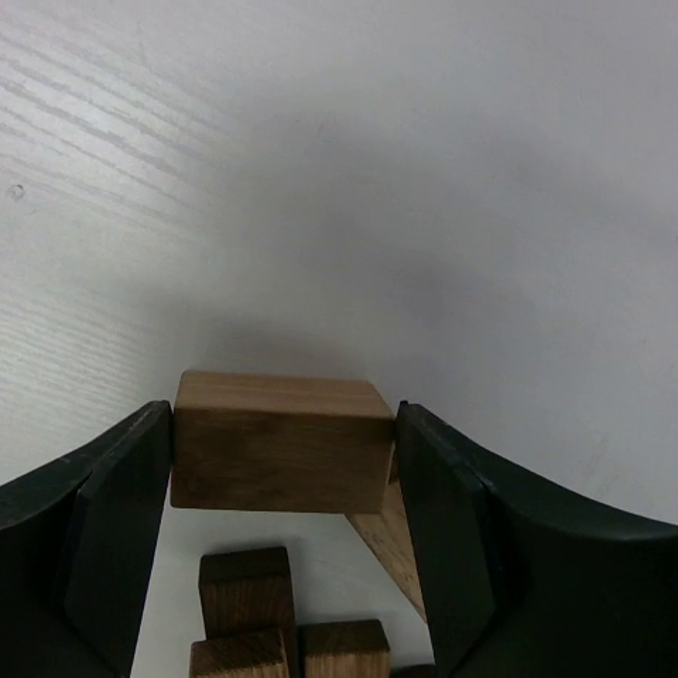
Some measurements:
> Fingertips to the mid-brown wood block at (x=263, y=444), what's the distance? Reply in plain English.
Measured at the fingertips, my distance to the mid-brown wood block at (x=263, y=444) is 9mm.
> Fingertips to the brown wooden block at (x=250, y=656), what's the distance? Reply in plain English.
Measured at the fingertips, my distance to the brown wooden block at (x=250, y=656) is 80mm.
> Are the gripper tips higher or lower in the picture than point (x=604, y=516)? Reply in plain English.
In the picture, the gripper tips appear higher than point (x=604, y=516).
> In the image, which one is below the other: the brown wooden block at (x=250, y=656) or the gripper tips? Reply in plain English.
The brown wooden block at (x=250, y=656) appears below the gripper tips in the image.
